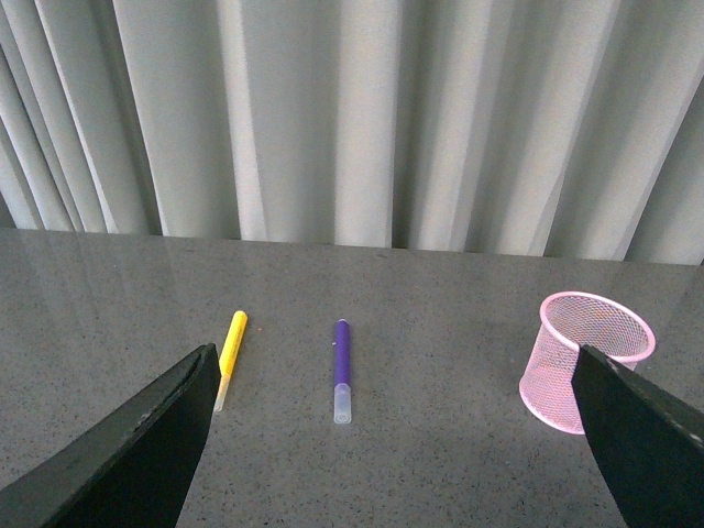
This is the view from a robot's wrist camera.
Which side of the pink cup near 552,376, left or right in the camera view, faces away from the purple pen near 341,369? right
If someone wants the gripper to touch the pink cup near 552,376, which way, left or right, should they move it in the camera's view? right
